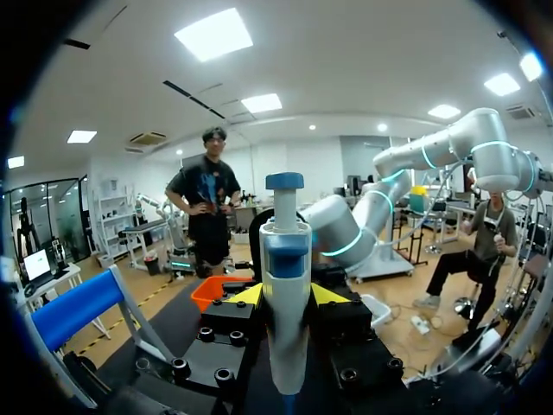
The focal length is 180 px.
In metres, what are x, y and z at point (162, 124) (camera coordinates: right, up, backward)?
(-2.296, 1.735, -2.556)

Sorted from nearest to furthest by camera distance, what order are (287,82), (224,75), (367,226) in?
(367,226), (224,75), (287,82)

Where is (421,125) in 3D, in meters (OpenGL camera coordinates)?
(3.414, 2.278, -3.245)

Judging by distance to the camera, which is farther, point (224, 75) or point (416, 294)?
point (224, 75)

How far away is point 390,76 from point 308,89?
1273 mm

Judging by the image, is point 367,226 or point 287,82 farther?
point 287,82

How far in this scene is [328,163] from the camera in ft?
16.641

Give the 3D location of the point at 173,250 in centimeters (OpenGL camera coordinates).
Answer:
(-178.9, -54.1, -251.1)

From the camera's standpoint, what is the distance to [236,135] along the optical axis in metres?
4.102

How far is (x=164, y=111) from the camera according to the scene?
2.115 m

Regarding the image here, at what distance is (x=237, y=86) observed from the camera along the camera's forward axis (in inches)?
79.99

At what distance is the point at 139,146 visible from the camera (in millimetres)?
3133

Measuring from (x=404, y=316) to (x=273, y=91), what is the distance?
3.259 m

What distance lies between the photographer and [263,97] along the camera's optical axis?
2442 mm

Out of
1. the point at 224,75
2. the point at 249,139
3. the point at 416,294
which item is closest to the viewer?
the point at 416,294

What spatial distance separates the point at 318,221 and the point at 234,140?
4858 millimetres

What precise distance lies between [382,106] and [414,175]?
3099 millimetres

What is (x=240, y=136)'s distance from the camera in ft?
13.867

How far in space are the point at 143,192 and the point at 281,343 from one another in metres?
5.622

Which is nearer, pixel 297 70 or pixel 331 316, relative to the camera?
pixel 331 316

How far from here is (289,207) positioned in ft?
0.272

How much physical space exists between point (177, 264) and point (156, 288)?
525 millimetres

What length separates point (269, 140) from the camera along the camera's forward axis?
5.068 meters
